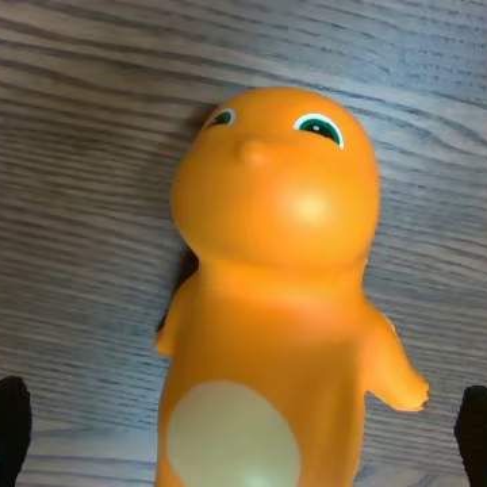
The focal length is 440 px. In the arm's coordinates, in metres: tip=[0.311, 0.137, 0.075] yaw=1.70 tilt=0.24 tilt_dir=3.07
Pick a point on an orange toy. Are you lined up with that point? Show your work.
Orange toy: pixel (279, 340)
Spot straight below the gripper: (238, 350)
Offset right in the image ≈ 0.011 m
Offset up in the image ≈ 0.003 m
Image right, in the arm's axes = (cos(yaw), sin(yaw)) = (cos(1.70), sin(1.70)) = (-0.129, 0.992)
Image up, in the arm's axes = (-sin(yaw), cos(yaw)) = (-0.992, -0.129)
Move = offset right · image right + offset up · image up = 0.011 · (-0.129, 0.992) + 0.003 · (-0.992, -0.129) = (-0.004, 0.011) m
Target = tip + move = (0.311, 0.137) + (-0.004, 0.011) = (0.307, 0.148) m
Distance to move = √((-0.004)² + 0.011²) = 0.012 m
Lined up (within 0.02 m)? 0.012 < 0.02, so yes
